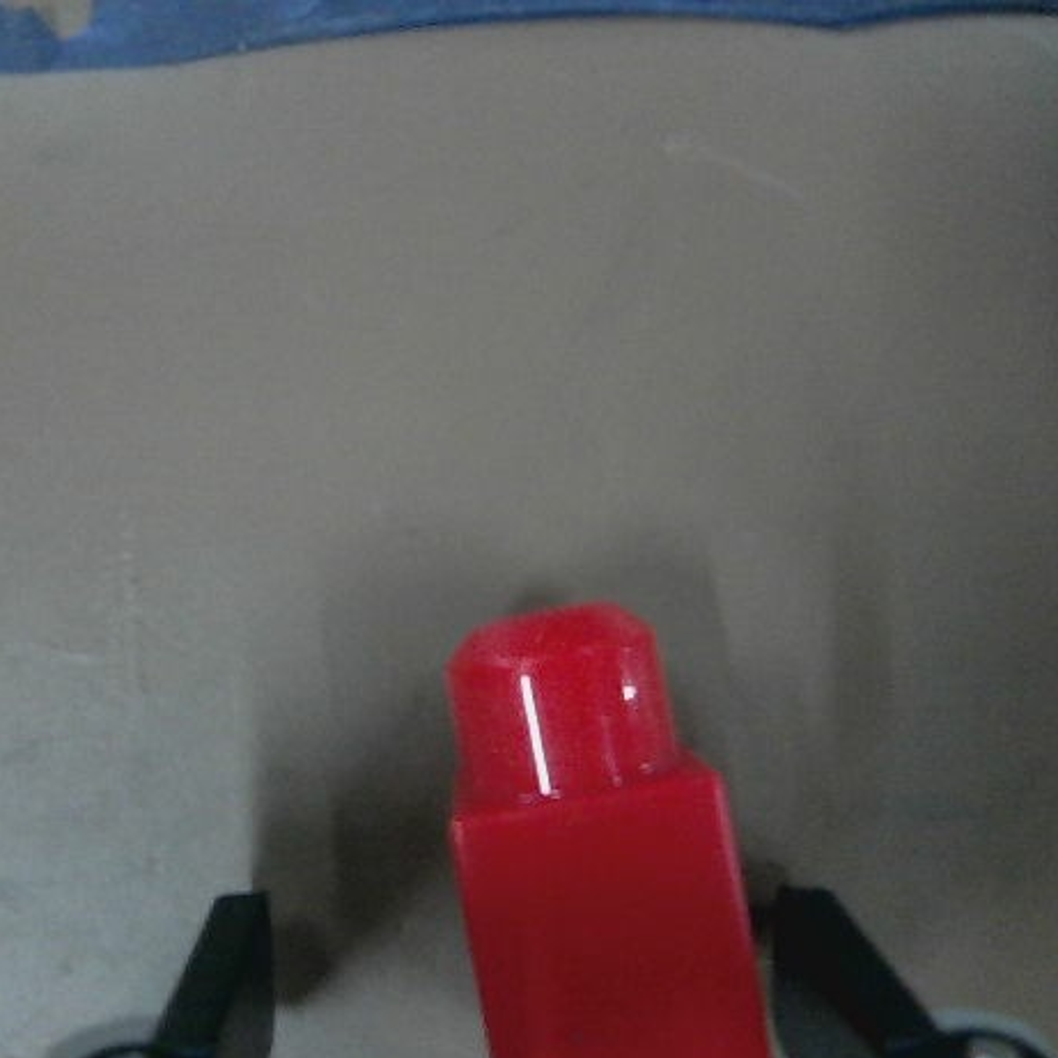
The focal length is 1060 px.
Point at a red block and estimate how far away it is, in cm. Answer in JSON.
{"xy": [609, 921], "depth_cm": 12.0}
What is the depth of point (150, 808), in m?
0.15
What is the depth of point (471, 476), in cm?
14.9
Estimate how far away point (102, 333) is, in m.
0.15
